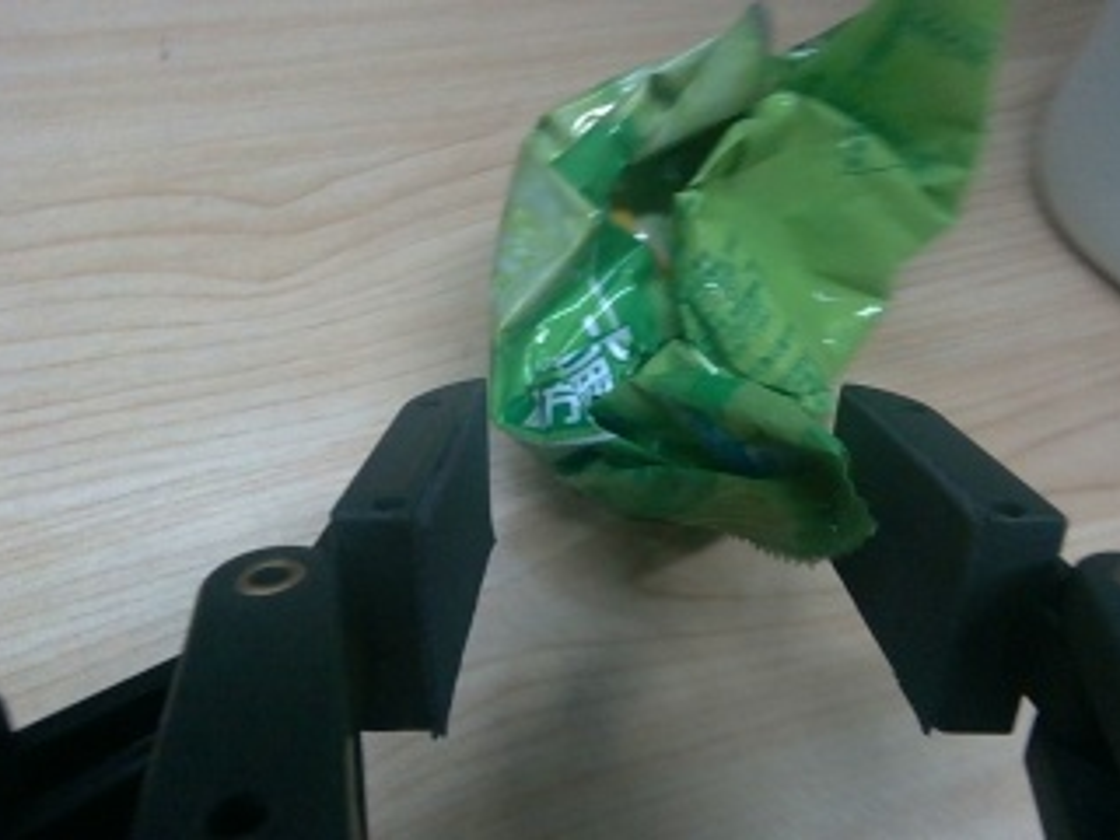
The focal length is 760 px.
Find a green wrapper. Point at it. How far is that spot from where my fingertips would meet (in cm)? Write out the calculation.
Where the fingertips would meet: pixel (656, 471), depth ≈ 11.4 cm
Green wrapper: pixel (736, 183), depth ≈ 13.2 cm
Forward = object depth - fingertip depth = 13.2 - 11.4 = 1.8 cm
Right of the fingertips ≈ 1.6 cm
Down from the fingertips ≈ -4.9 cm
Distance = √(forward² + right² + down²) = √(1.8² + 1.6² + (-4.9)²) = 5.5 cm
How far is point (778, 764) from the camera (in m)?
0.124
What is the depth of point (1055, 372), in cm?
17.2
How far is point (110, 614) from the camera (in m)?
0.131
